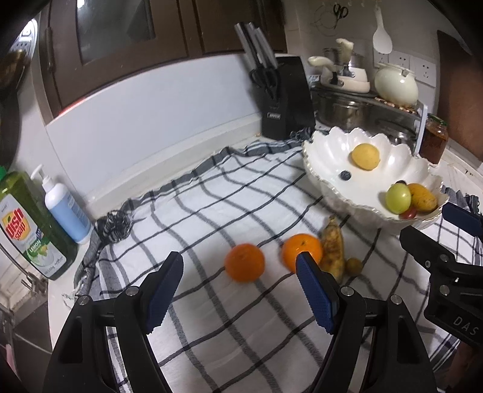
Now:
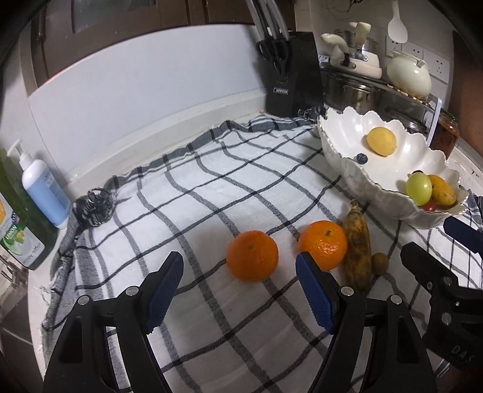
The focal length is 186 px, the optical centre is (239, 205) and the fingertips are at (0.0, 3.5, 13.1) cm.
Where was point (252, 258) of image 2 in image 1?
[243, 264]
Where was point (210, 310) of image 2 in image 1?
[213, 306]
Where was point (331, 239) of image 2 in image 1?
[306, 248]
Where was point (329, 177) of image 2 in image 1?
[315, 194]
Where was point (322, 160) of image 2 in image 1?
[309, 180]
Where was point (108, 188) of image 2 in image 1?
[124, 209]
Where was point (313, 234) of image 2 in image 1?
[292, 244]
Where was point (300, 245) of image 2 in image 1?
[283, 253]
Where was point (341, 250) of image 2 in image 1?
[317, 256]
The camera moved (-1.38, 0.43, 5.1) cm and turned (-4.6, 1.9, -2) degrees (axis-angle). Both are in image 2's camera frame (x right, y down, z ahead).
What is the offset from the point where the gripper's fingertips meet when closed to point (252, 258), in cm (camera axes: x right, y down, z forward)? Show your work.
In image 1: (243, 264)
Lens distortion: small
Corrected for the turn = (243, 264) rotated by (4.6, -1.9, 2) degrees = (235, 248)
Shift in x = 235 − 252 = -17 px
Pixels from centre = 235 − 239 = -4 px
Depth = (focal length × move right − pixels from centre × move ahead) ÷ shift = (186 × (-1.38) − (-4) × 5.1) ÷ (-17) = (-256.68 − (-20.4)) ÷ (-17) = -236.28 ÷ (-17) = 13.9 cm
Right of the camera = (x − centre x) × depth ÷ focal length = (252 − 239) × 13.9 ÷ 186 = 1.0 cm
Down from the camera = (y − centre y) × depth ÷ focal length = (258 − 205) × 13.9 ÷ 186 = 4.0 cm
From the fingertips = (right, down, depth) − fingertips = (1.0, 4.0, 13.9) − (0.0, 3.5, 13.1) = (1.0, 0.5, 0.8) cm
Between the fingers? maybe
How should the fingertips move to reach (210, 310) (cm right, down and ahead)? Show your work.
In image 1: (213, 306)
Lens distortion: large, but it mostly cancels out here
Corrected for the turn = (213, 306) rotated by (4.6, -1.9, 2) degrees = (205, 287)
Shift in y = 287 − 310 = -23 px
Pixels from centre = 287 − 205 = 82 px
Depth = (focal length × move down − pixels from centre × move ahead) ÷ shift = (186 × 0.43 − 82 × 5.1) ÷ (-23) = (79.98 − 418.2) ÷ (-23) = -338.22 ÷ (-23) = 14.7 cm
Right of the camera ≈ -2.6 cm
Down from the camera ≈ 9.5 cm
From the fingertips = (right, down, depth) − fingertips = (-2.6, 9.5, 14.7) − (0.0, 3.5, 13.1) = (-2.6, 6.0, 1.6) cm
Between the fingers? no
